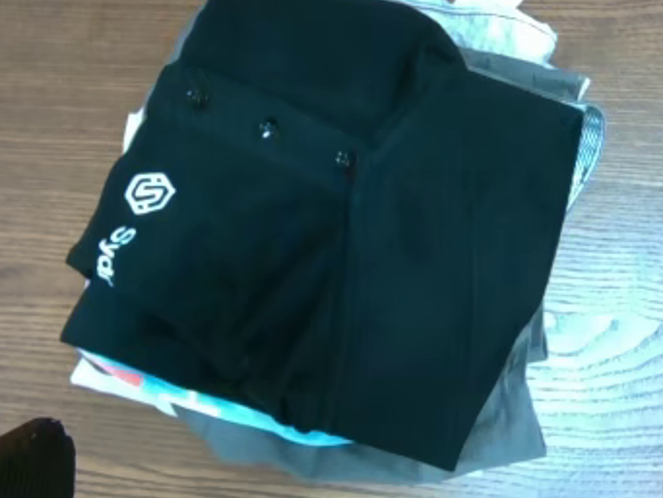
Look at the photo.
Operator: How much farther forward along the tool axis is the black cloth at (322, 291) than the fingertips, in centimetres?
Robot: 17.5
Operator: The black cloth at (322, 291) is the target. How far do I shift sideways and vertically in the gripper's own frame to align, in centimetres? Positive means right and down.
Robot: [-2.3, 7.9]
